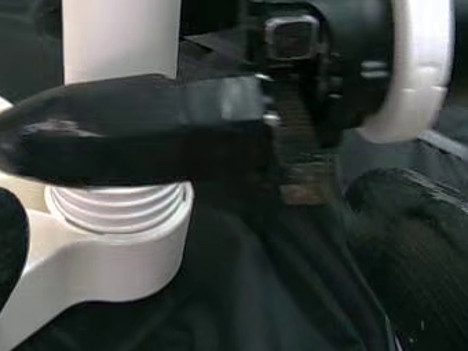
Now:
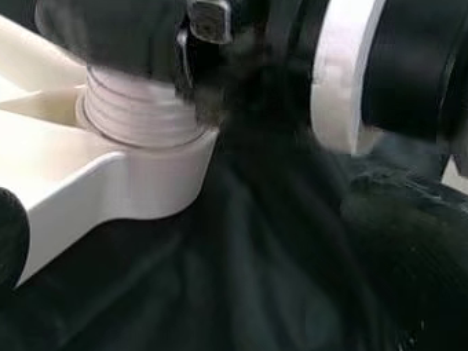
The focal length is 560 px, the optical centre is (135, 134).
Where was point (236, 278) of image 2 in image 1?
[243, 332]
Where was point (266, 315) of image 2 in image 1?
out of view
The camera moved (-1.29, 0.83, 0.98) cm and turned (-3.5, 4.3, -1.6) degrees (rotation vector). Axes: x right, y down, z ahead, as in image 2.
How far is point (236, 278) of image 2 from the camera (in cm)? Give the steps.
Match in image 1: (243, 332)
Lens distortion: small
Corrected for the turn = (243, 332) rotated by (3.5, -4.3, 1.6) degrees = (193, 295)
Shift in x = 193 - 236 = -43 px
Pixels from centre = 193 - 135 = 58 px
Depth = (focal length × move right - pixels from centre × move ahead) / shift = (560 × (-1.29) - 58 × 0.98) / (-43) = (-722.4 - 56.84) / (-43) = -779.24 / (-43) = 18.1 cm
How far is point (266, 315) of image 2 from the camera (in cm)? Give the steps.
Match in image 1: out of view, so can't triangulate
Depth by eye ≈ 17.5 cm
